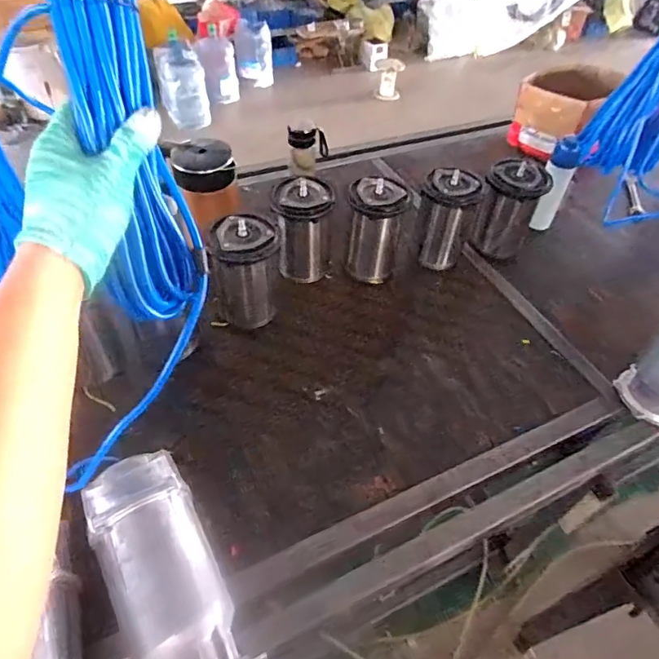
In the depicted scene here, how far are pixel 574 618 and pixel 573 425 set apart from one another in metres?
0.518

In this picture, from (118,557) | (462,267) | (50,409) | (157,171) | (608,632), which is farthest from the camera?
(608,632)

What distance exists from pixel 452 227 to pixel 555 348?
13.57 inches

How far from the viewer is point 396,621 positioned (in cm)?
140.8

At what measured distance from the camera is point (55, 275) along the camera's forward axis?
1.057 ft

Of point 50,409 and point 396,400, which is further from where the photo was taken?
point 396,400

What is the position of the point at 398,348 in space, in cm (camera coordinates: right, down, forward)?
(13.9, 3.5, 98.4)

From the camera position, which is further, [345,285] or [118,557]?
[345,285]

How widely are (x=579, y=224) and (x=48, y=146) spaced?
1.346 meters

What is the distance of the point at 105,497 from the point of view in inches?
25.45

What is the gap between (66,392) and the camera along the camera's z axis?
33.2 cm

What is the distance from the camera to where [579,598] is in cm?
112.5

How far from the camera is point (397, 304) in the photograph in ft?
3.832

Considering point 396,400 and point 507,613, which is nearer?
point 396,400

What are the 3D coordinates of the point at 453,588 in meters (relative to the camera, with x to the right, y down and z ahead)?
(0.350, 0.721, 1.417)

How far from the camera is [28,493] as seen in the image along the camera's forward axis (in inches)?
11.79

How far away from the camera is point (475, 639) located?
1.438 m

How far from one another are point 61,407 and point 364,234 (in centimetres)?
81.2

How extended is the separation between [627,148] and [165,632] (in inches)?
42.16

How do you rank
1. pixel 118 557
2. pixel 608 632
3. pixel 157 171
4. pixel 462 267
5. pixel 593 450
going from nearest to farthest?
pixel 157 171
pixel 118 557
pixel 593 450
pixel 462 267
pixel 608 632

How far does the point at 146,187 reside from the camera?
0.386 m

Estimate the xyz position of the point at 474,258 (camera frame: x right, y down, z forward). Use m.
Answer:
(0.358, -0.179, 1.187)

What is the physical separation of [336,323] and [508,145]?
1.010m
